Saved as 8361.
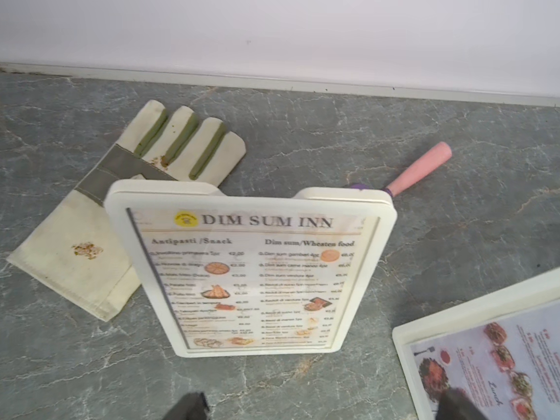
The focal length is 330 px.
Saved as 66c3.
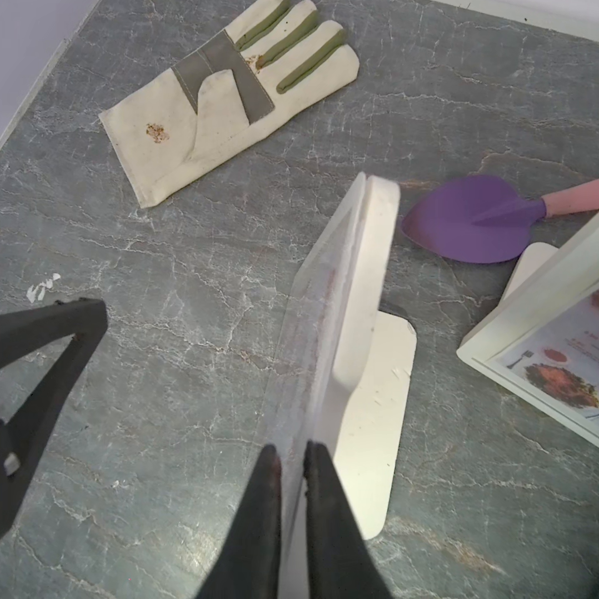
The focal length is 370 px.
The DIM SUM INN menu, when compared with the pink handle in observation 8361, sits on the left.
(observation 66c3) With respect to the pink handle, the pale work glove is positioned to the left in the frame.
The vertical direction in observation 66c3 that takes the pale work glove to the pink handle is down.
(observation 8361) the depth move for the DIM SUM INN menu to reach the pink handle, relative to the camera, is farther
